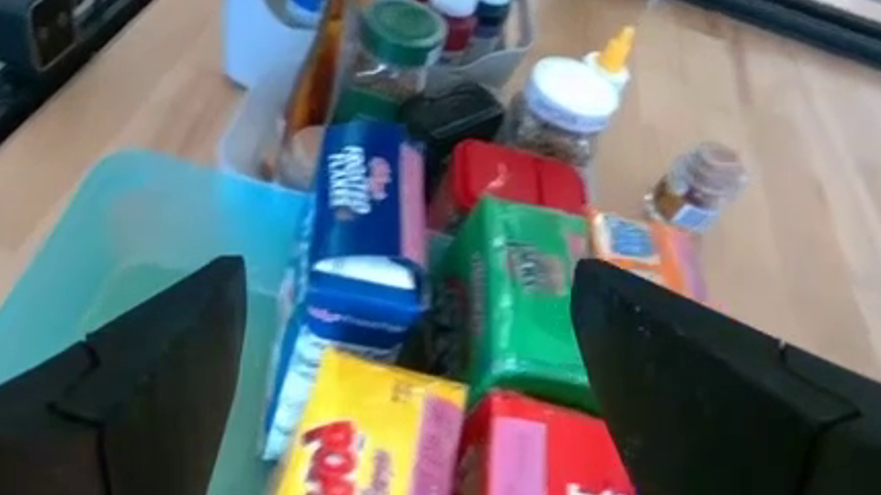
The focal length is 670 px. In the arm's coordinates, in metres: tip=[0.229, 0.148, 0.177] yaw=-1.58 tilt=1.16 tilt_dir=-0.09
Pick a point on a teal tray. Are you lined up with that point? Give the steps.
Teal tray: at (159, 216)
Where the gripper would land, going straight down: (342, 461)
Gap right in the image ~ -0.074 m
Gap up in the image ~ 0.144 m
Image right, in the arm's axes = (cos(yaw), sin(yaw)) = (cos(-1.58), sin(-1.58)) = (-0.009, -1.000)
Image up, in the arm's axes = (-sin(yaw), cos(yaw)) = (1.000, -0.009)
Move = gap right * image right + gap up * image up = -0.074 * (-0.009, -1.000) + 0.144 * (1.000, -0.009) = (0.145, 0.073) m
Target = tip + move = (0.229, 0.148) + (0.145, 0.073) = (0.374, 0.221) m
Distance to move = sqrt(0.145**2 + 0.073**2) = 0.162 m
Lined up (within 0.02 m)? 0.162 >= 0.02, so no
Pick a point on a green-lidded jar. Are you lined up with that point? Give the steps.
Green-lidded jar: at (395, 46)
Where the gripper would land, going straight down: (342, 461)
Gap right in the image ~ 0.025 m
Gap up in the image ~ 0.211 m
Image right, in the arm's axes = (cos(yaw), sin(yaw)) = (cos(-1.58), sin(-1.58)) = (-0.009, -1.000)
Image up, in the arm's axes = (-sin(yaw), cos(yaw)) = (1.000, -0.009)
Move = gap right * image right + gap up * image up = 0.025 * (-0.009, -1.000) + 0.211 * (1.000, -0.009) = (0.211, -0.027) m
Target = tip + move = (0.229, 0.148) + (0.211, -0.027) = (0.440, 0.121) m
Distance to move = sqrt(0.211**2 + (-0.027)**2) = 0.213 m
Lined up (within 0.02 m)? 0.213 >= 0.02, so no
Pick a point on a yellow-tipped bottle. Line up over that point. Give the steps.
Yellow-tipped bottle: at (606, 62)
Where the gripper would land, going straight down: (342, 461)
Gap right in the image ~ 0.150 m
Gap up in the image ~ 0.245 m
Image right, in the arm's axes = (cos(yaw), sin(yaw)) = (cos(-1.58), sin(-1.58)) = (-0.009, -1.000)
Image up, in the arm's axes = (-sin(yaw), cos(yaw)) = (1.000, -0.009)
Move = gap right * image right + gap up * image up = 0.150 * (-0.009, -1.000) + 0.245 * (1.000, -0.009) = (0.244, -0.152) m
Target = tip + move = (0.229, 0.148) + (0.244, -0.152) = (0.473, -0.004) m
Distance to move = sqrt(0.244**2 + (-0.152)**2) = 0.287 m
Lined up to begin with (within 0.02 m)? 0.287 >= 0.02, so no
